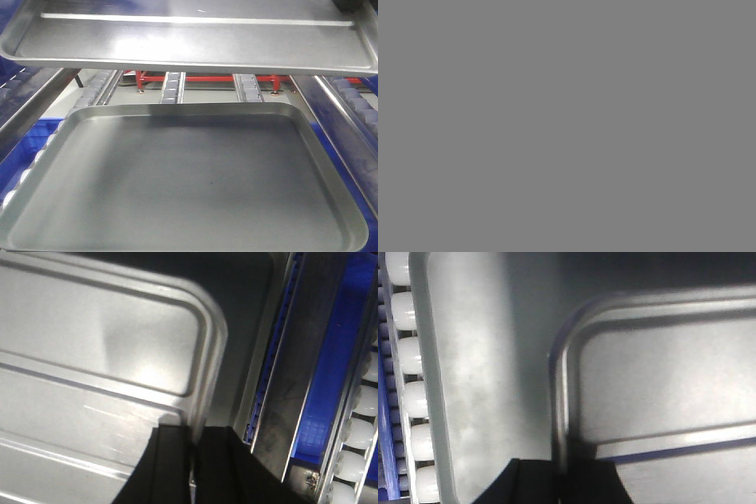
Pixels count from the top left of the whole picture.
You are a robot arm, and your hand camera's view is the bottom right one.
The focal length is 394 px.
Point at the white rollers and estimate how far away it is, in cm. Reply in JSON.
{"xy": [406, 357], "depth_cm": 30.0}
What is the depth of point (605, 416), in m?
0.124
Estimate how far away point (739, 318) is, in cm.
12.8
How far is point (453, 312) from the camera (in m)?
0.312
